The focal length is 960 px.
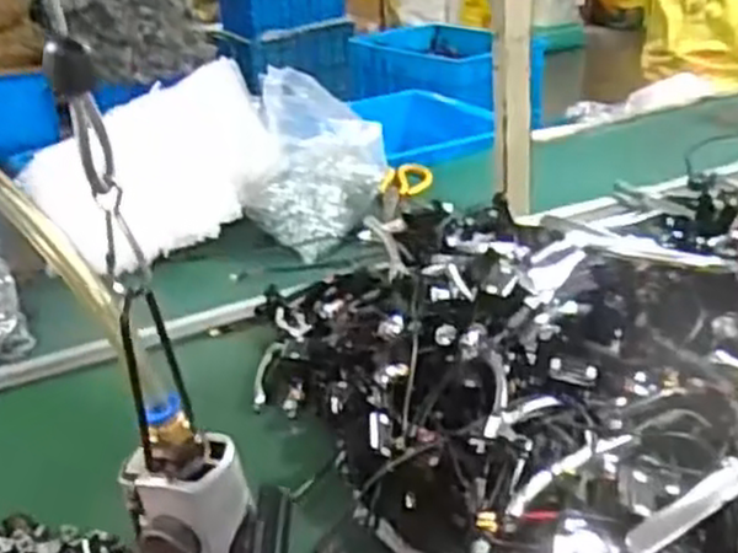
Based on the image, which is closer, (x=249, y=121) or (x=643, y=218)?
(x=643, y=218)

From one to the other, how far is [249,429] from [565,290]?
31.4cm

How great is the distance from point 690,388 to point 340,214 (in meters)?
0.588

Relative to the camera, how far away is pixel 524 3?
112.9 centimetres

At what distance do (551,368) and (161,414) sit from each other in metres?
0.509

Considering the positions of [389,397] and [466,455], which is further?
[389,397]

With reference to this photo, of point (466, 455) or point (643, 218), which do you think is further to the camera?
point (643, 218)

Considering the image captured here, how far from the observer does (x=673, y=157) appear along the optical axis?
1562 millimetres

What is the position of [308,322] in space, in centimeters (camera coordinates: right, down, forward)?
(-6.4, 4.8, 100.0)

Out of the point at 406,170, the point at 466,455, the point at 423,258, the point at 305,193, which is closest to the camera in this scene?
the point at 466,455

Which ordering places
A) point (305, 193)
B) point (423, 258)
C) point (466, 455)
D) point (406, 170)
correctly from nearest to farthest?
point (466, 455) < point (423, 258) < point (305, 193) < point (406, 170)

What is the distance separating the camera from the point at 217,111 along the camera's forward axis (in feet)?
4.317

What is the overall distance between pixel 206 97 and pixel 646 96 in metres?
1.436

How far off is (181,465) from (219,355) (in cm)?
67.3

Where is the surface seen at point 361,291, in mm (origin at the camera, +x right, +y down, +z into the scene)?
(-9, 17, 1061)

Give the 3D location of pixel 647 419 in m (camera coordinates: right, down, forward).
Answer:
(0.207, 0.107, 0.716)

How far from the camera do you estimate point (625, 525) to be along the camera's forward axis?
1.824 feet

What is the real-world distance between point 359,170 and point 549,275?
1.532ft

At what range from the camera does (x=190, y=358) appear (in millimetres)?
975

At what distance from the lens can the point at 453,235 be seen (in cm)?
112.9

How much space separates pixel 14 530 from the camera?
2.380ft

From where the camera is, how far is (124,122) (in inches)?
50.02

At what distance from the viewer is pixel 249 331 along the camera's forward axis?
1.026m
